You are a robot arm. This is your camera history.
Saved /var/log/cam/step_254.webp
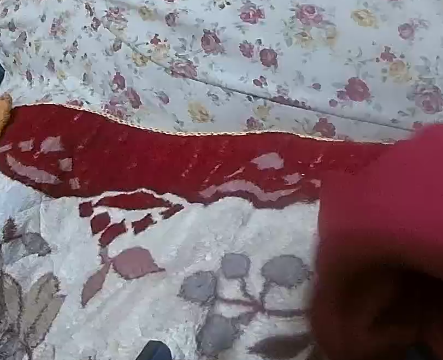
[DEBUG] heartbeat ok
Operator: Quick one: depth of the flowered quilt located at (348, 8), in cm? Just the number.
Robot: 30.5
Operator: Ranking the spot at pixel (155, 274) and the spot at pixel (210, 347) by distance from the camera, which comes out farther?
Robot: spot at pixel (155, 274)
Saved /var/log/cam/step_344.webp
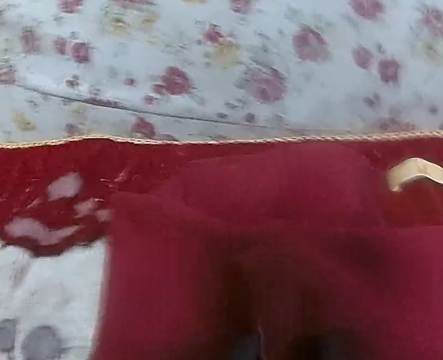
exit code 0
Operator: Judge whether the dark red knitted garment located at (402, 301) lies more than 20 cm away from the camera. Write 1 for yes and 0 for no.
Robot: 0
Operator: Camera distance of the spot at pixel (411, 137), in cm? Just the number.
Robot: 25.8
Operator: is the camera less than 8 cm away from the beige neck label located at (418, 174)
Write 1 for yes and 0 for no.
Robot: 0
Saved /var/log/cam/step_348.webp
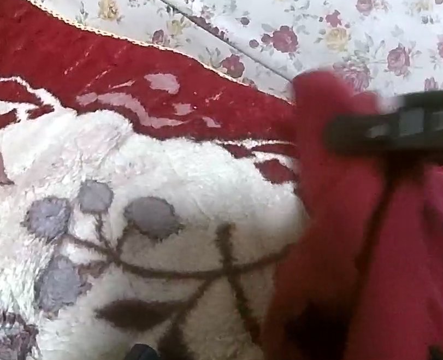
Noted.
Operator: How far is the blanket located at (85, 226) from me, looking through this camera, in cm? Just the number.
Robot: 14.4
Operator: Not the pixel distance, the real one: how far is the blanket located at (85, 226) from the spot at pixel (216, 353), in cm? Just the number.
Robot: 8.0
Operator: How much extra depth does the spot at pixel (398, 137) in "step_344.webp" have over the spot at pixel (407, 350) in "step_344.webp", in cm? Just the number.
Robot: 16.6
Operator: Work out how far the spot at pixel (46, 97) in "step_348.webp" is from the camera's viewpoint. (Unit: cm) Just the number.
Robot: 23.0
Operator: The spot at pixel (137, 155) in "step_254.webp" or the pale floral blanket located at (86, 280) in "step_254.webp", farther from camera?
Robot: spot at pixel (137, 155) in "step_254.webp"
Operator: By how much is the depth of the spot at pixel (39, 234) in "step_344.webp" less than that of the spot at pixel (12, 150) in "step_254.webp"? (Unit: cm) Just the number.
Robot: 12.2
